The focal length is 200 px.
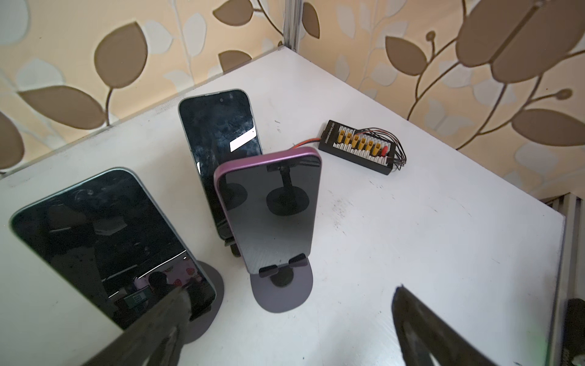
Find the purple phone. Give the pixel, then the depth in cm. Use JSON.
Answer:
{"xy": [272, 215], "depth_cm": 16.1}

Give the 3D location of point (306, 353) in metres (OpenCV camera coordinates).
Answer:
(0.017, 0.184, 0.234)

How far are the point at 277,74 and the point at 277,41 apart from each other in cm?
16.3

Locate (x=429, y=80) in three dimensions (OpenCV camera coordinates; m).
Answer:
(0.306, -0.210, 0.453)

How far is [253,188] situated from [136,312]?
15.0cm

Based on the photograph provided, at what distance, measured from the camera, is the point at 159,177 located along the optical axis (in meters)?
0.339

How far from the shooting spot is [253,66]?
526 millimetres

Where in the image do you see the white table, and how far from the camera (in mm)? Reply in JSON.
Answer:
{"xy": [427, 240], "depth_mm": 316}

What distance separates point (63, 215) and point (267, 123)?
1.083ft

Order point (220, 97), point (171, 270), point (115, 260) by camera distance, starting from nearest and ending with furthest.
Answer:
point (115, 260) < point (171, 270) < point (220, 97)

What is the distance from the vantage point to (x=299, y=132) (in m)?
0.415

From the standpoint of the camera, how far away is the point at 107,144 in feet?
1.192

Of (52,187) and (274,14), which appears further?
(274,14)

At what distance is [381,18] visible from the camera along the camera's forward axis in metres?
0.453

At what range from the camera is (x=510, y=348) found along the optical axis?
0.825 ft

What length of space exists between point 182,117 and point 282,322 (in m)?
0.243

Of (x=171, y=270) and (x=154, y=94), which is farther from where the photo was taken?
(x=154, y=94)

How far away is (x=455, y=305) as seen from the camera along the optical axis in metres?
0.272

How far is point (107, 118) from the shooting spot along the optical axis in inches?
15.70
